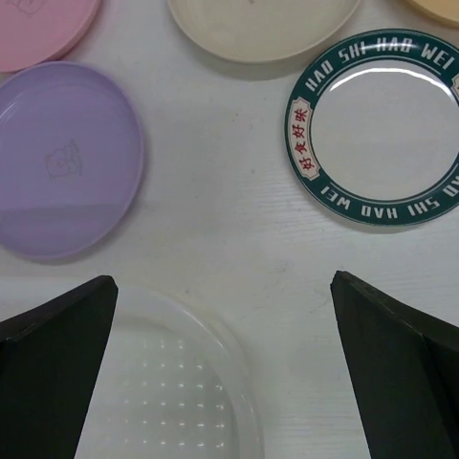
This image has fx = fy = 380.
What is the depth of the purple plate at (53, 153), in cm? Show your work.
Real size ≈ 20.1 cm
Edges: (5, 246), (100, 74)
Apparent size = √((100 − 5)² + (246 − 74)²) = 196 px
Depth = focal length × real size / apparent size = 380 × 20.1 / 196 = 39.0 cm
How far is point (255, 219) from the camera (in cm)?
35.6
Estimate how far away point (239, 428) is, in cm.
20.1
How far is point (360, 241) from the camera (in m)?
0.339
